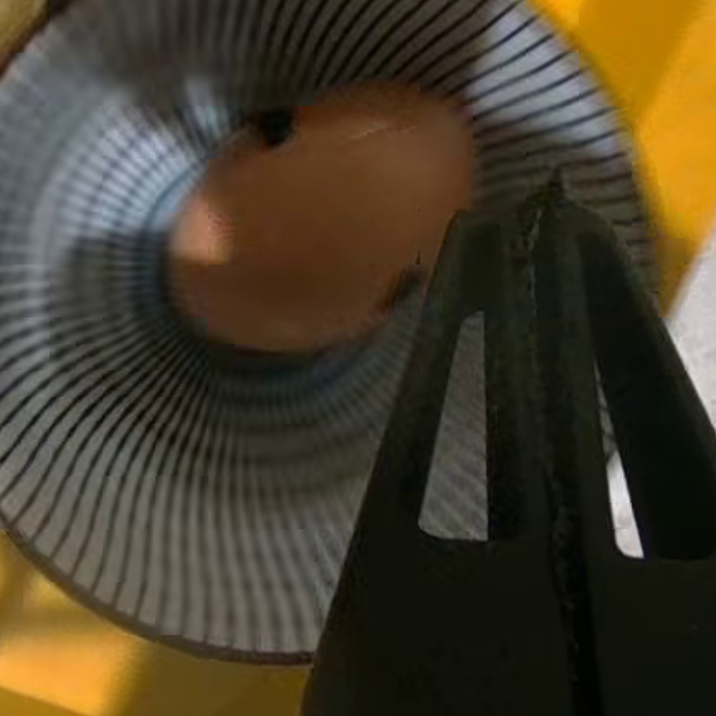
width across the egg: 3.6 centimeters
the egg estimated length: 5.6 centimeters
